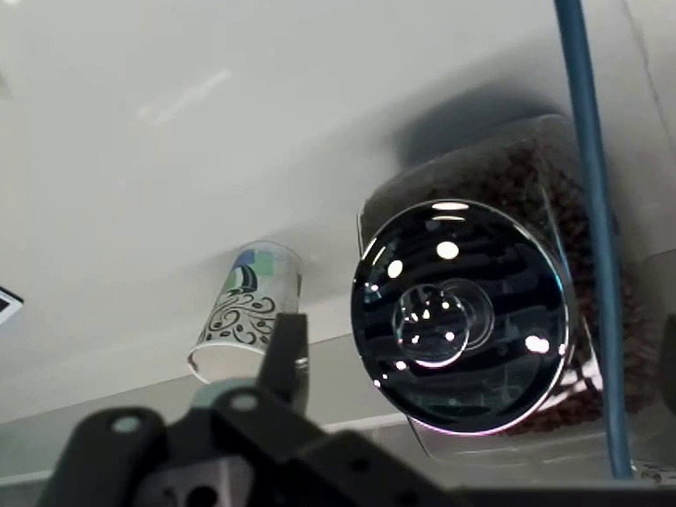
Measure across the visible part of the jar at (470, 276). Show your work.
Real size ~ 19.4 cm
Opposite edges: (458, 150), (489, 460)
Size in the image = sqrt((489 - 458)**2 + (460 - 150)**2) = 312 px
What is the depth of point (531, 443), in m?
0.40
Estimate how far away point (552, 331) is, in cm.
31.9
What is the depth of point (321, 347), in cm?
69.2
